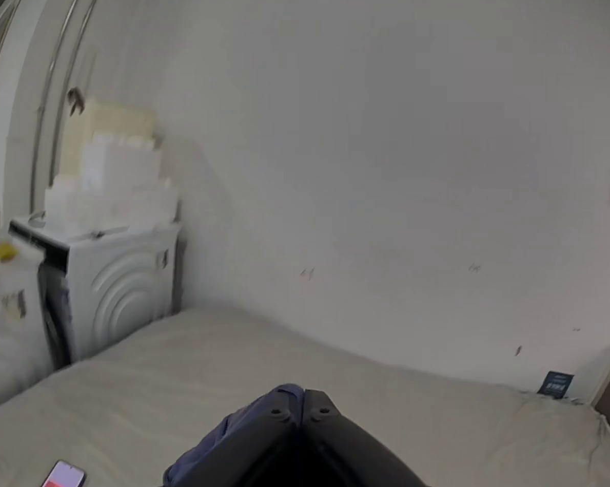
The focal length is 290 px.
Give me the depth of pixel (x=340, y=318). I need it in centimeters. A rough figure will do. roughly 118 cm
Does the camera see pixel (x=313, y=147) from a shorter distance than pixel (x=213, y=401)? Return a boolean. false
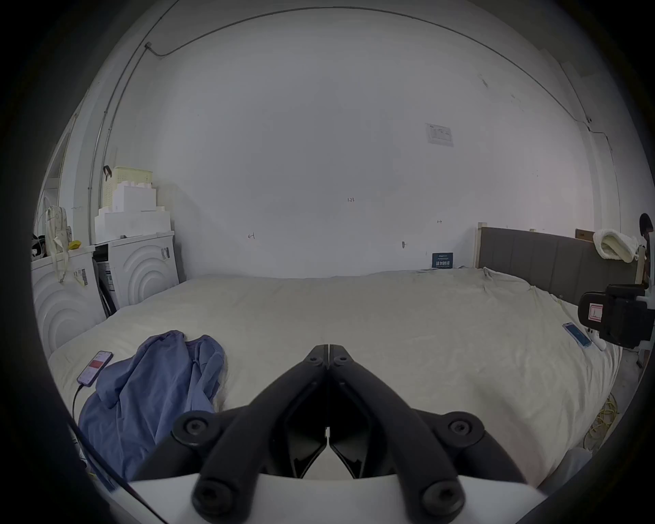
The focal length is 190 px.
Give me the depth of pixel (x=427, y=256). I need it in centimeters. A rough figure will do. roughly 120 cm
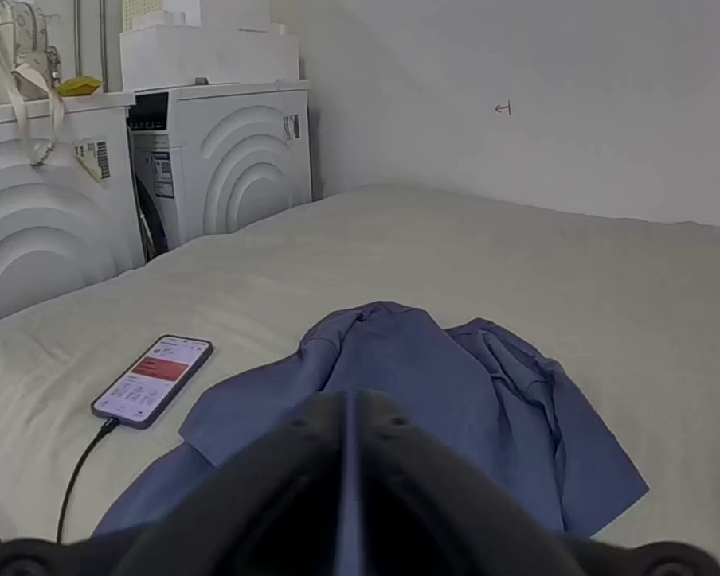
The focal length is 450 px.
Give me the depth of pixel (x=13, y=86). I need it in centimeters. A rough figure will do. roughly 61 cm
